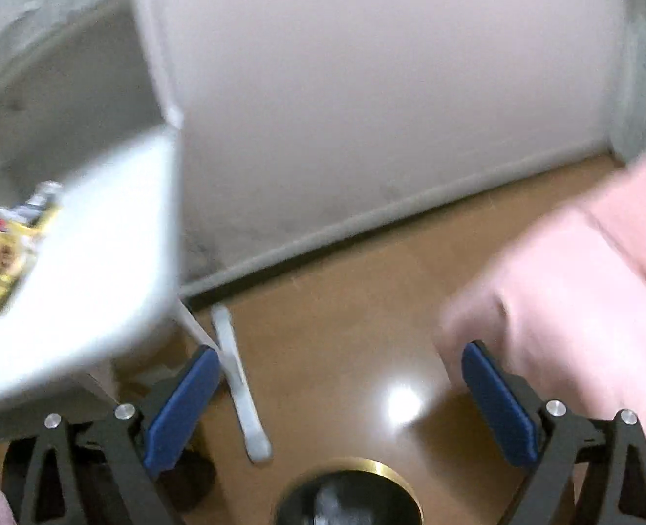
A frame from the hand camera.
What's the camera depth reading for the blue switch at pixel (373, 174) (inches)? not in this picture
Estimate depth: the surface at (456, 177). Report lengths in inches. 40.5 inches
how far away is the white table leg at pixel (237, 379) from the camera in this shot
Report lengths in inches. 28.0 inches
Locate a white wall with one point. (364, 115)
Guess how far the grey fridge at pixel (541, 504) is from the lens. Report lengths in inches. not in the image
